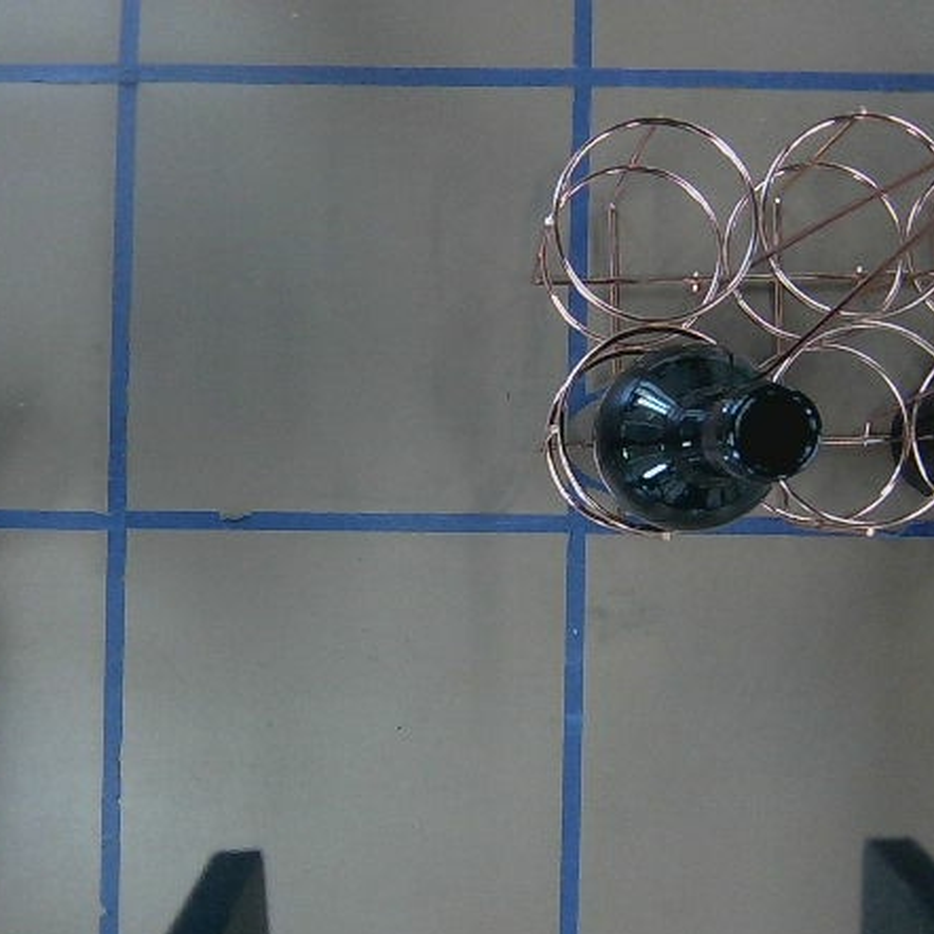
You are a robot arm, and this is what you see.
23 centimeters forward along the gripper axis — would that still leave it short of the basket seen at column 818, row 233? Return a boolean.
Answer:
true
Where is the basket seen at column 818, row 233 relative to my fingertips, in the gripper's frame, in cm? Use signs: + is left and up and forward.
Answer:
(-16.7, 17.1, 38.1)
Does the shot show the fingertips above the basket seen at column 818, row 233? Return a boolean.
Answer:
false
